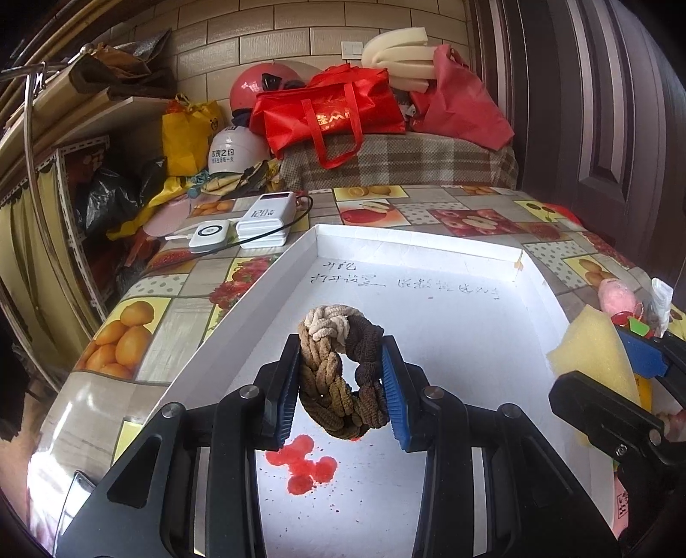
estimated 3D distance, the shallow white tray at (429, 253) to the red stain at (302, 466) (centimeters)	24
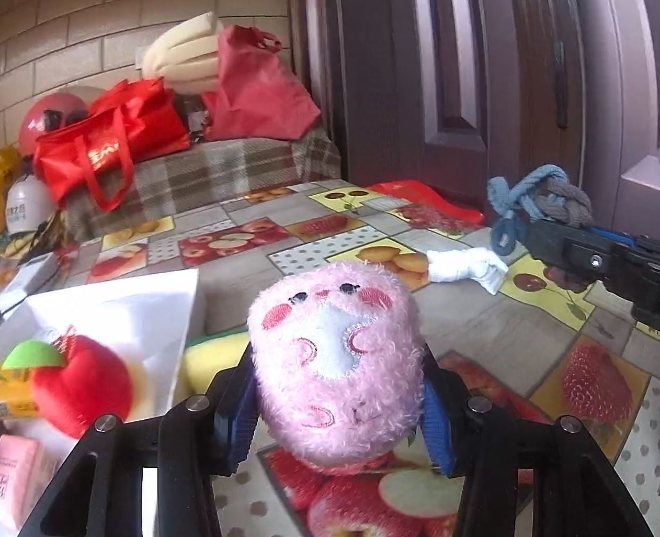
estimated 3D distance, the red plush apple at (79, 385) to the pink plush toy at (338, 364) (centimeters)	14
